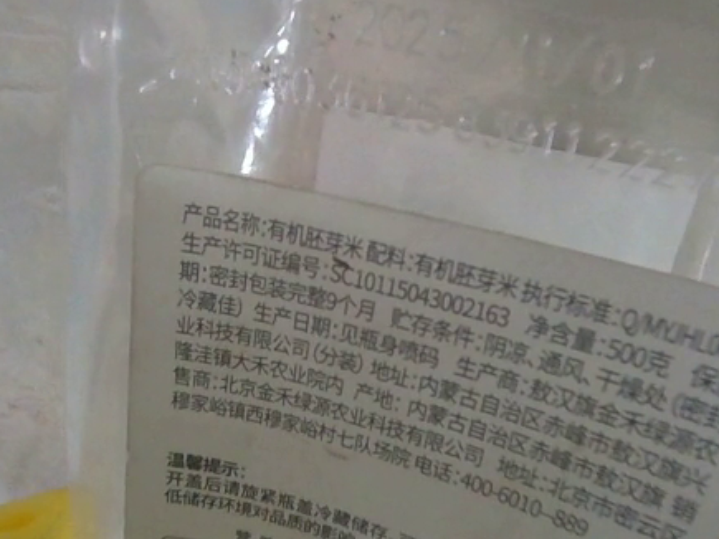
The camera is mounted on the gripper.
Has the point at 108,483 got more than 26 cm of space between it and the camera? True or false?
false
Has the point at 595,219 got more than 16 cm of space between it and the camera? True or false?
false
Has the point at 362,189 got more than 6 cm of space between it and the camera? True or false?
true
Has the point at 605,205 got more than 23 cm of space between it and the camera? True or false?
false
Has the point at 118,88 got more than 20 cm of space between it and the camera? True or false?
false
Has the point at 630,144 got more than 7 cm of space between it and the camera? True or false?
true
